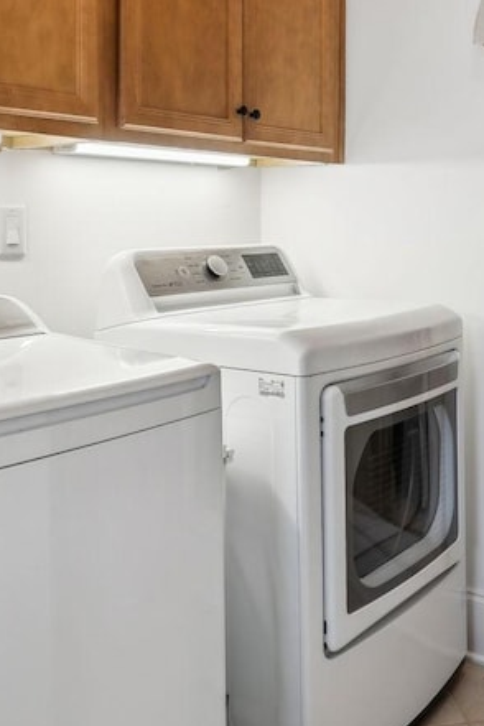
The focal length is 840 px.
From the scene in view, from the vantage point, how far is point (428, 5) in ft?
7.22

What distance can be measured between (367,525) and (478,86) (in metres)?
1.18

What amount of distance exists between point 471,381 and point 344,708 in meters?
0.88

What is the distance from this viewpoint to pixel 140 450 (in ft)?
4.11

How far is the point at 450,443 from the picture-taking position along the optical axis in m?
2.11

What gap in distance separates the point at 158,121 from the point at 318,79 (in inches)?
25.8

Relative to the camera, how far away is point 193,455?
1331mm

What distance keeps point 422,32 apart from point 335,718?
5.61ft

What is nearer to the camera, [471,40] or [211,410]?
[211,410]

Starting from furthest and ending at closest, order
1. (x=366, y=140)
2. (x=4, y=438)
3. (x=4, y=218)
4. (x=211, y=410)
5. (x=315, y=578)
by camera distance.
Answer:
(x=366, y=140) → (x=4, y=218) → (x=315, y=578) → (x=211, y=410) → (x=4, y=438)

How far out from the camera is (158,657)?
52.4 inches

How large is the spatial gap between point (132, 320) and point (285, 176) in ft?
2.85

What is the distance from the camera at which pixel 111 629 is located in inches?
49.6

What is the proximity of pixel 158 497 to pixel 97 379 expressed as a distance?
0.20 metres

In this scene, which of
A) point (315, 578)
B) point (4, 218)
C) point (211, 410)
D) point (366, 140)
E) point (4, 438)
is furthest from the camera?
point (366, 140)

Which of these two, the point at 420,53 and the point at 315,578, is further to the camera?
the point at 420,53

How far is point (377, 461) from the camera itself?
188 cm

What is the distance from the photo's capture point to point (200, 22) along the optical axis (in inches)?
76.3

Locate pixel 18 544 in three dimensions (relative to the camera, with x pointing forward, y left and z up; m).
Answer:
(1.14, 0.27, -0.21)

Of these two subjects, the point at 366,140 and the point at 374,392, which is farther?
the point at 366,140

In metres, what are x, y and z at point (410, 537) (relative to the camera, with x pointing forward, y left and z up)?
(2.01, -0.40, -0.39)

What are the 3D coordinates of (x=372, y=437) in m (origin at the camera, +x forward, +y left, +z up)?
(1.84, -0.29, -0.15)

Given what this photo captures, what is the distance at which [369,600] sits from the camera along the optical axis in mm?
1859
